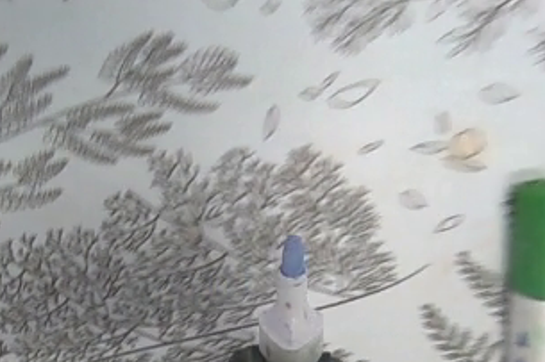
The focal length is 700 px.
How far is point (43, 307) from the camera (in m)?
0.186
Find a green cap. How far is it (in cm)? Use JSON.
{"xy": [536, 198], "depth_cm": 17.8}
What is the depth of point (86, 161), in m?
0.169
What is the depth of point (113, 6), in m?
0.155
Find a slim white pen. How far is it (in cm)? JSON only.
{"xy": [292, 332], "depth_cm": 13.5}
